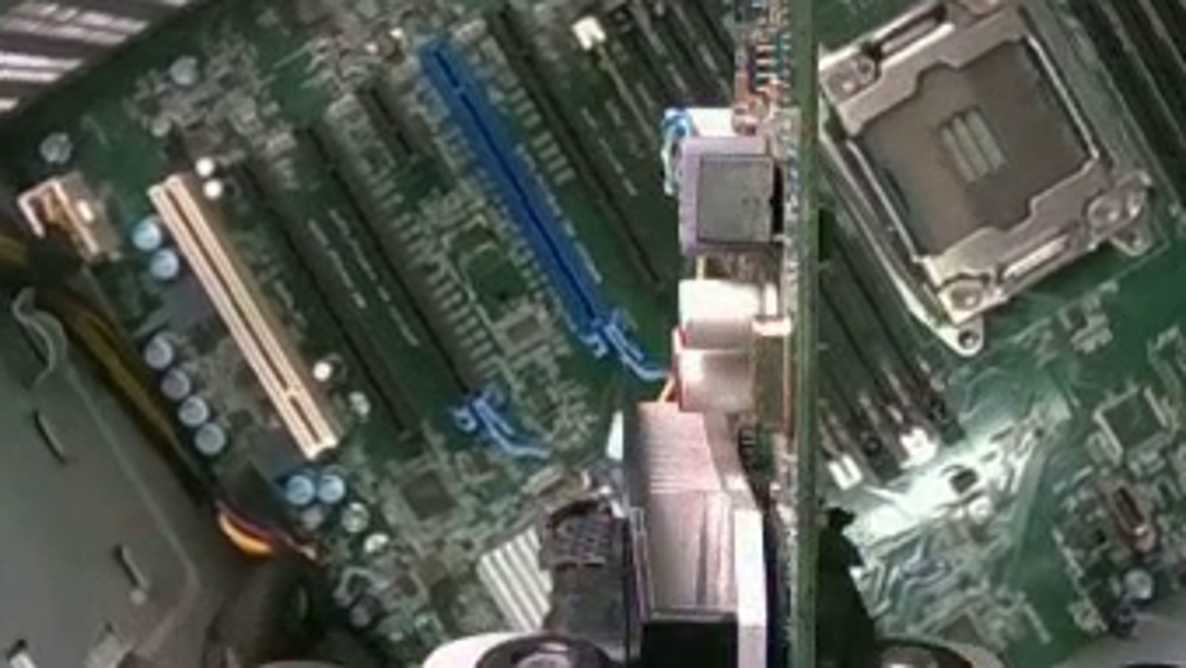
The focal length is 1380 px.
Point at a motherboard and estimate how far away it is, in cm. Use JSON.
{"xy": [379, 180], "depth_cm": 38.5}
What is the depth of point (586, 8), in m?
0.38
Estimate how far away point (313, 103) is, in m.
0.38
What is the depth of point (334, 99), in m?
0.38
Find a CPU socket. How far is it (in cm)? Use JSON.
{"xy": [984, 180], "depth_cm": 38.6}
